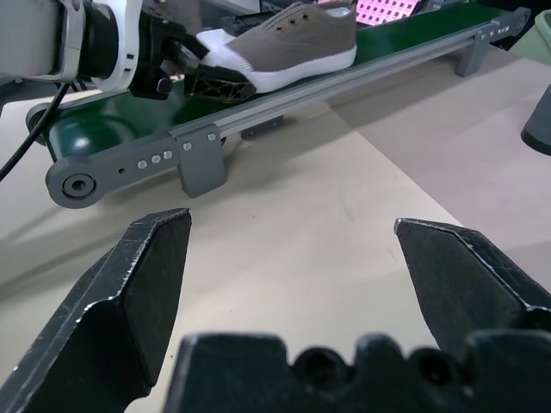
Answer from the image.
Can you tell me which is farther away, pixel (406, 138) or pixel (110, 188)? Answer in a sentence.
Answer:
In this photo, of pixel (406, 138) and pixel (110, 188), the more distant one is pixel (406, 138).
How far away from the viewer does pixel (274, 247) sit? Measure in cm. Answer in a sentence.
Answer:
Pixel (274, 247) sits 27.8cm from the camera.
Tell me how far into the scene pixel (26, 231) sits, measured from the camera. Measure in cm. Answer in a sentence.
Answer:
The distance from the camera to pixel (26, 231) is 28.9cm.
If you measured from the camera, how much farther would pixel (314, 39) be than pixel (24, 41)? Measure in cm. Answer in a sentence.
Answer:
Taking pixel (24, 41) as the reference, pixel (314, 39) is farther away by 13.9cm.
